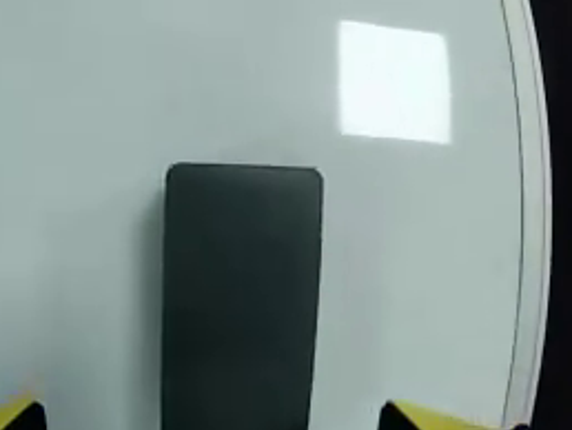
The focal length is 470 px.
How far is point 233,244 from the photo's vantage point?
13.8 cm

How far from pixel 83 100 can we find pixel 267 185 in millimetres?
87

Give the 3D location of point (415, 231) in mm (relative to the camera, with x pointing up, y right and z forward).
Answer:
(-6, 52, 181)

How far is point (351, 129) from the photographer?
0.180 m

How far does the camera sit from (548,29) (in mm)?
197

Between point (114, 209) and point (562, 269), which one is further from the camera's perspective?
point (562, 269)

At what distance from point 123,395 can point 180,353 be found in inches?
2.12

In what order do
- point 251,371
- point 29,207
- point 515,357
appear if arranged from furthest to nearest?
point 515,357 > point 29,207 > point 251,371

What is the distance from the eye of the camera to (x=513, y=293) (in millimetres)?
186

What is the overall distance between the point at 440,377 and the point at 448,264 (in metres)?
0.047

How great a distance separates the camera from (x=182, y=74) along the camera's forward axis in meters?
0.174

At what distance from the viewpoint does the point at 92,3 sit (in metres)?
0.171

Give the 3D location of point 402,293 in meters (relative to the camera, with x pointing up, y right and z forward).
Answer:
(-0.030, 0.047, 0.180)

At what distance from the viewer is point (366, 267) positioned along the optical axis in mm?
178

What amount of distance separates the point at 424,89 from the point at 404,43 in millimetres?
21

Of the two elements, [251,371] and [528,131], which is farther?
[528,131]

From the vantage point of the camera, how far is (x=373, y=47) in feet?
0.602

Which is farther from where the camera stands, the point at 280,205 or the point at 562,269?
the point at 562,269

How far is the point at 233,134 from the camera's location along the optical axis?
6.89 inches

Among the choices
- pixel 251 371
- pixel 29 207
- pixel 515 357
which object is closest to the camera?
pixel 251 371

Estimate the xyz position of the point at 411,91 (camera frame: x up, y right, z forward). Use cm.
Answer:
(5.0, 5.3, 18.4)

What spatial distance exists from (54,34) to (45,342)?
0.423 feet

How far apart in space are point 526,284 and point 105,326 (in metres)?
0.179
